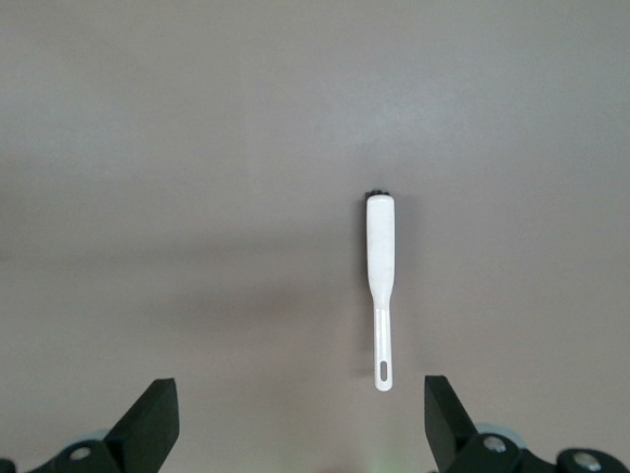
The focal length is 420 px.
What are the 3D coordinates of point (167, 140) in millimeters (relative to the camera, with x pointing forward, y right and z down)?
(626, -218, -142)

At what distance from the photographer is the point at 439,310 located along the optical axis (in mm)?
651

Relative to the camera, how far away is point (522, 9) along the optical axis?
56.7 cm

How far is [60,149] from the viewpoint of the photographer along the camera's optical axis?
635 millimetres

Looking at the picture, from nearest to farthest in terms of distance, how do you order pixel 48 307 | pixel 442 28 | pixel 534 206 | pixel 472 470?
pixel 472 470, pixel 442 28, pixel 534 206, pixel 48 307

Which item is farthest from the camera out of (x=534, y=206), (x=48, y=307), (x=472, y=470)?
(x=48, y=307)

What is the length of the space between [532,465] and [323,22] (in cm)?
60.0

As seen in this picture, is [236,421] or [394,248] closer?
[394,248]

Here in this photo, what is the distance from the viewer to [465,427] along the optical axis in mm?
115

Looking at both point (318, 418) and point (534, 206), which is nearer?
point (534, 206)

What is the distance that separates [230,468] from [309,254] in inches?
15.60

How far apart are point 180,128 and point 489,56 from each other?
458 millimetres

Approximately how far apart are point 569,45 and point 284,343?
0.61 m

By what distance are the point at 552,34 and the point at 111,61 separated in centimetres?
63.1

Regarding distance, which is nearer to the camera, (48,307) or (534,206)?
(534,206)

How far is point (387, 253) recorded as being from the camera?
0.59 m

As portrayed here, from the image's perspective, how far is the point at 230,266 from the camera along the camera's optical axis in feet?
2.15

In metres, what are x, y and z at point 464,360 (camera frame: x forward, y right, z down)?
(0.663, 0.239, 0.199)

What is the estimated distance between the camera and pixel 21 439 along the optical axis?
724mm

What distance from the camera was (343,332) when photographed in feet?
2.18

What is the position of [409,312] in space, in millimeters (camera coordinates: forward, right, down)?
(654, 148, 120)

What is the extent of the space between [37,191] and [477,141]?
666 millimetres

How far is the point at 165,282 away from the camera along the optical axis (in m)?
0.66
